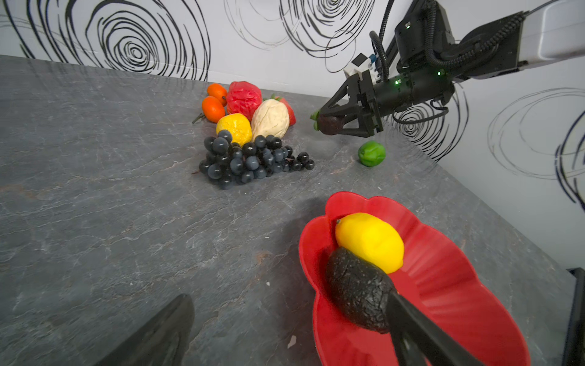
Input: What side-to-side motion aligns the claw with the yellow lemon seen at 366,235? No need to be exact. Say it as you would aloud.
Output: nine centimetres to the right
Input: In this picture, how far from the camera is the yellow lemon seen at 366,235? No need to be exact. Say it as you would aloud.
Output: twenty-three centimetres
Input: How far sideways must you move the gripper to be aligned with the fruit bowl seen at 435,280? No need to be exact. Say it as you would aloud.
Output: twenty centimetres to the right
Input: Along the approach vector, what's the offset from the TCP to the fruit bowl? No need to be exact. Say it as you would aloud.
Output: thirteen centimetres
